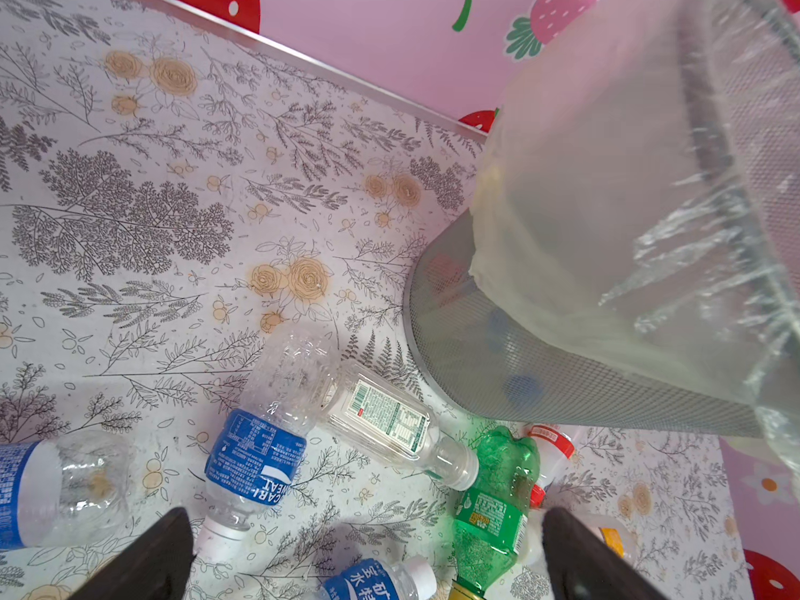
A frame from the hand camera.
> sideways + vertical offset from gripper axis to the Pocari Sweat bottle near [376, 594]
Right: 0.6 cm / down: 20.2 cm
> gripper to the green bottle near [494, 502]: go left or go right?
Right
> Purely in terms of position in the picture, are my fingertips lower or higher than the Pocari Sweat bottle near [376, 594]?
Higher
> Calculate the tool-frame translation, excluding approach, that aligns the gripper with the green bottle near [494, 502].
Right: 11.8 cm / down: 20.4 cm
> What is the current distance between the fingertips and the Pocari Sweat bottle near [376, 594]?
22.2 cm
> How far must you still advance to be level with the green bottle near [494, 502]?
16.7 cm
